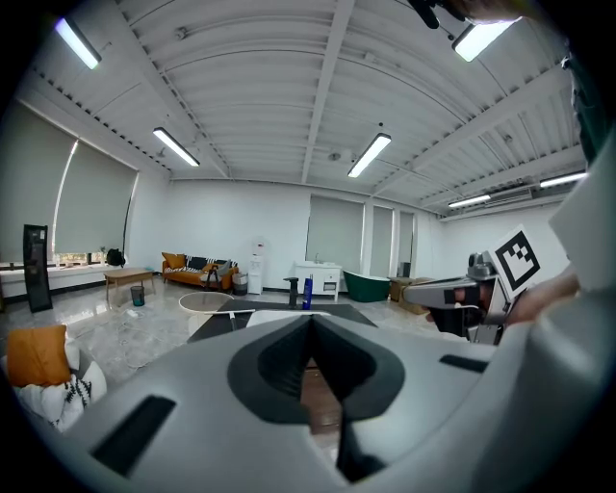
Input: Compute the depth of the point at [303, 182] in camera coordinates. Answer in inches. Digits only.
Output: 125.2
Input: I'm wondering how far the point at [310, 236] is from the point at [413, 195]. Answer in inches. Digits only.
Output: 123.7
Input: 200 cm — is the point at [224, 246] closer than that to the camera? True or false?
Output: False.
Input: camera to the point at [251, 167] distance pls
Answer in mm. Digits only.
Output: 2890
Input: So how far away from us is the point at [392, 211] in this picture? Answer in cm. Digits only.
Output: 389.4
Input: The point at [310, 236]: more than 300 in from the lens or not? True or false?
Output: False.
